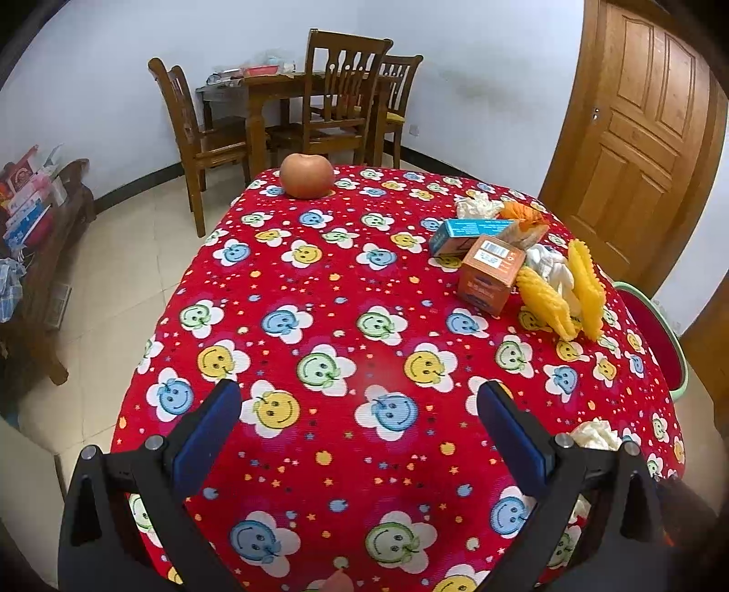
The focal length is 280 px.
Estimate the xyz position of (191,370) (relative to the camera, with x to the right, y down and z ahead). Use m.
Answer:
(-0.120, 0.049, 0.168)

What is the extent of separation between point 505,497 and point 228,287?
0.27 metres

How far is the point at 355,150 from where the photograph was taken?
129.0cm

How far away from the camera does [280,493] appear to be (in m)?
0.12

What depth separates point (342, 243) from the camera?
284mm

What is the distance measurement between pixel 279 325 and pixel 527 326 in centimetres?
21.3

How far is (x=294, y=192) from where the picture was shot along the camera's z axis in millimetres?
347

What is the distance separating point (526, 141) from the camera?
1297mm

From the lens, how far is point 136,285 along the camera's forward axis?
979 mm

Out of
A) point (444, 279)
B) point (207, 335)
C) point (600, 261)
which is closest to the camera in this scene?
point (207, 335)

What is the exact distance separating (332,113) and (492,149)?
3.659ft

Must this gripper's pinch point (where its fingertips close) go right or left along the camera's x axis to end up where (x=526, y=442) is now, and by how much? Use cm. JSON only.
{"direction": "right", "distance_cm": 5.0}

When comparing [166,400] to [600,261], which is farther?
[600,261]

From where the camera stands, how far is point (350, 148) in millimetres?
1224

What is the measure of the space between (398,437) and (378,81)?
1526mm

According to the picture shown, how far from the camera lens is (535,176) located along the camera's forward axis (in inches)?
53.98

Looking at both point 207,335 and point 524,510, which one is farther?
point 207,335

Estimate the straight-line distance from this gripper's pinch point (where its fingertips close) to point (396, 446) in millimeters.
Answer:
59

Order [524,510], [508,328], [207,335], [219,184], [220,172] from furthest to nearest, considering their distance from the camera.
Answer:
[220,172], [219,184], [508,328], [207,335], [524,510]

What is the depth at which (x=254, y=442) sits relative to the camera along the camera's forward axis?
0.14 metres

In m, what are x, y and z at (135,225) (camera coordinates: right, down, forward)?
(-1.471, -0.494, 1.330)

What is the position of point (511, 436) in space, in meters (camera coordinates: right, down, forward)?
(0.050, 0.045, 0.075)

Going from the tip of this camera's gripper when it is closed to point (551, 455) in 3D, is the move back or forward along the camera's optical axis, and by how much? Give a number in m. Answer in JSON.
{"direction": "back", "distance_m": 0.074}

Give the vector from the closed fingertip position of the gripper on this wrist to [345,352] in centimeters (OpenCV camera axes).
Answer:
(-1.1, 0.1, 6.4)

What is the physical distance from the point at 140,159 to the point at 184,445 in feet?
8.30

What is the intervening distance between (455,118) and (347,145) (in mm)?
1000

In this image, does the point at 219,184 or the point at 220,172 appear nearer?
the point at 219,184
